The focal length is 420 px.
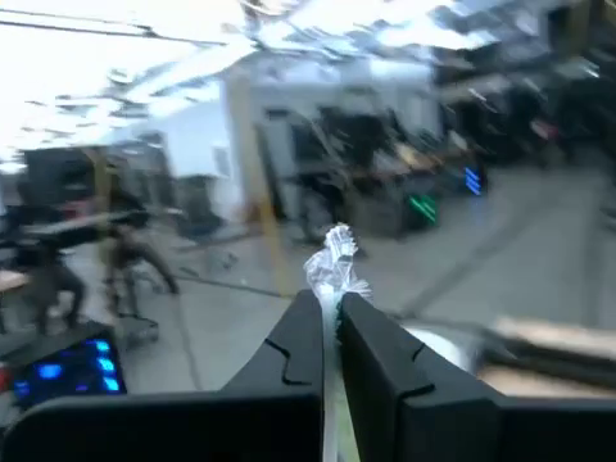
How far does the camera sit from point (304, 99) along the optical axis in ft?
17.91

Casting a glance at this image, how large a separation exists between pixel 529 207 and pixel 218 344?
13.666ft

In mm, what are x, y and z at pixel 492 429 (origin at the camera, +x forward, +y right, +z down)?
(37, 16, 18)

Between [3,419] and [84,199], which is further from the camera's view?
[84,199]

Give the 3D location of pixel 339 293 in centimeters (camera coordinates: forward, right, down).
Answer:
(10.5, 0.8, 1.6)

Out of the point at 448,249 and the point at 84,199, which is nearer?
the point at 84,199

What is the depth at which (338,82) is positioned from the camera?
5.45 metres

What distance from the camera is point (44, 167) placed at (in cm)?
247.3

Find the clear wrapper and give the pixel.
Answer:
[331, 257]

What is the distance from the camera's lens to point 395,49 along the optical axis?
541.8 cm

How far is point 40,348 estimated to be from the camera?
6.489 feet

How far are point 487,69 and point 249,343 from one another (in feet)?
15.29

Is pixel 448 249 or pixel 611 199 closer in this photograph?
pixel 611 199

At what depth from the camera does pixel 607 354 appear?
0.63 meters

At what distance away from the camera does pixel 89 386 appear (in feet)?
6.73

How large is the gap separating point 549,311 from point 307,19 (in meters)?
4.25

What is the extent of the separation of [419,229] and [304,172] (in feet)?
4.89

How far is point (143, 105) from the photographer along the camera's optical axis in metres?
4.57
